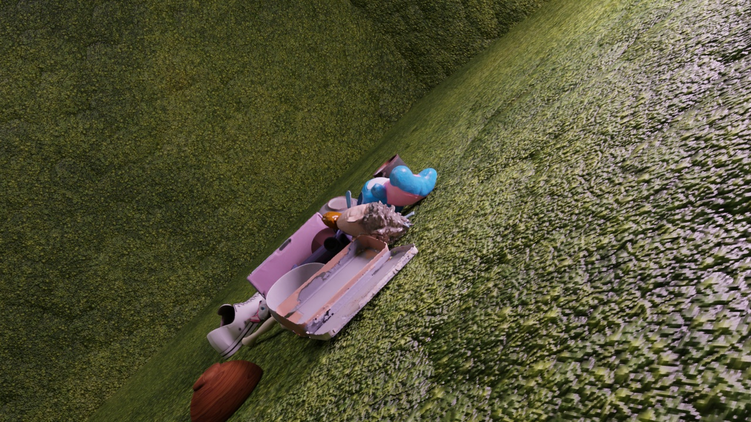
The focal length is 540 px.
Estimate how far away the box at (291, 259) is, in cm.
126.1
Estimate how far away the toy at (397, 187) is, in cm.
117.4
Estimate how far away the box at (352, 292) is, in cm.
86.6
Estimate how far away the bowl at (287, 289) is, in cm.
96.9
